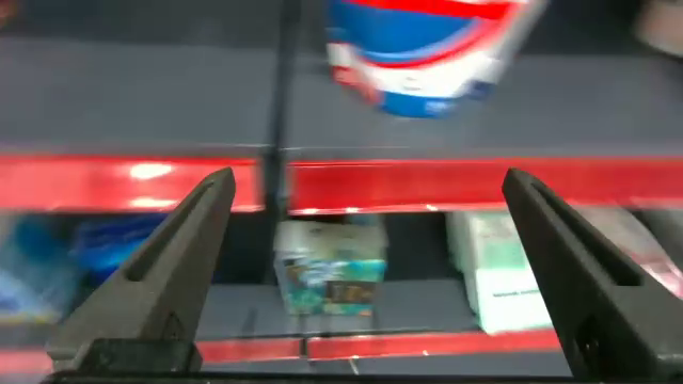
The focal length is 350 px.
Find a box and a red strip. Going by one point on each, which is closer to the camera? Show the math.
Box: pixel (329, 267), depth ≈ 42.7 cm
Red strip: pixel (427, 187), depth ≈ 25.7 cm
Depths: 25.7 < 42.7
Closer to the camera: red strip
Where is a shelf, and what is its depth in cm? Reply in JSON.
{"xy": [139, 96], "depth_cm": 26.9}
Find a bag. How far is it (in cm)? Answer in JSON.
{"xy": [427, 53], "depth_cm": 23.4}
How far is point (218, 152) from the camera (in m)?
0.24
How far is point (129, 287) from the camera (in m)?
0.07
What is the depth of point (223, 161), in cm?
23.8
